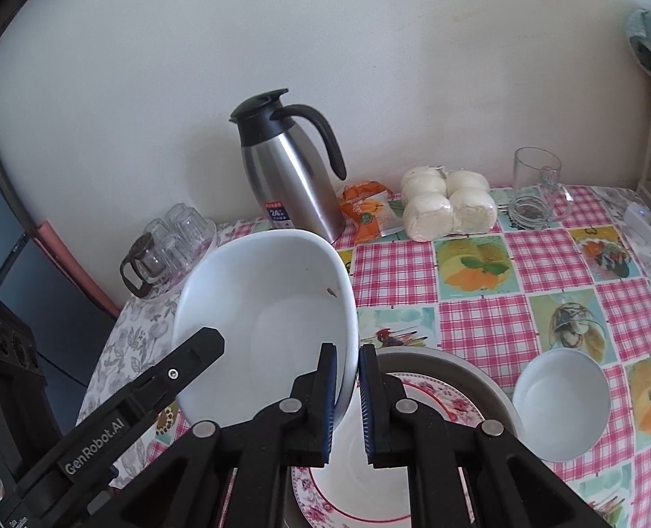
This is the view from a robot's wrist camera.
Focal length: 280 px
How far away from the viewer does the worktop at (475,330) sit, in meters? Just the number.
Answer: 0.298
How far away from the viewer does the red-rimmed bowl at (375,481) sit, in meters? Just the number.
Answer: 0.200
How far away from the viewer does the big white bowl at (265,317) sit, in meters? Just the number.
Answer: 0.177
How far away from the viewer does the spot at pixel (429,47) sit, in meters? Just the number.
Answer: 0.341
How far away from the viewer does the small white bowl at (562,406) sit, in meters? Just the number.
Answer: 0.176
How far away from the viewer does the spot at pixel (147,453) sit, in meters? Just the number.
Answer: 0.305
